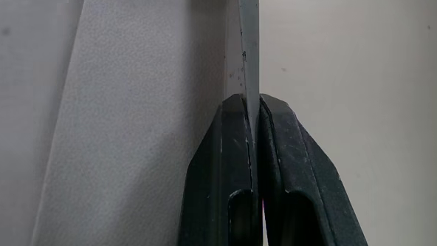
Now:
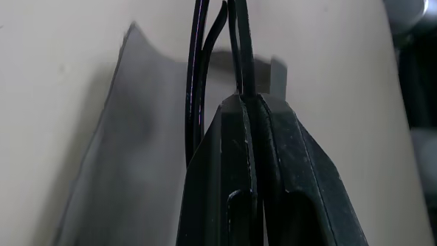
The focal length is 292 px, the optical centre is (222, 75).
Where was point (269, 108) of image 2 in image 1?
on the gripper
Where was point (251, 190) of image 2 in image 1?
on the gripper
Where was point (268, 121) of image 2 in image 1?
on the gripper
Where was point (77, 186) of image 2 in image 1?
out of view
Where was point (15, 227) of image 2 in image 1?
out of view
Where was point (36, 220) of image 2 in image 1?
out of view
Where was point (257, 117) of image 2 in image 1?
on the gripper
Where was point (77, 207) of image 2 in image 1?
out of view
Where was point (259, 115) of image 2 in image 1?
on the gripper
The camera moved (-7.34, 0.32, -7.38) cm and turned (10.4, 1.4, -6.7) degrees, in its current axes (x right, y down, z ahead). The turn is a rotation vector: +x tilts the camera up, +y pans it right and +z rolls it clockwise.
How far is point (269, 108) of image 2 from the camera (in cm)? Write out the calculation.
Match in image 1: it moves with the camera, so can't triangulate
Depth ≈ 7.6 cm
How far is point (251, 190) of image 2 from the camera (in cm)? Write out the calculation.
Match in image 1: it moves with the camera, so can't triangulate
Depth ≈ 5.8 cm
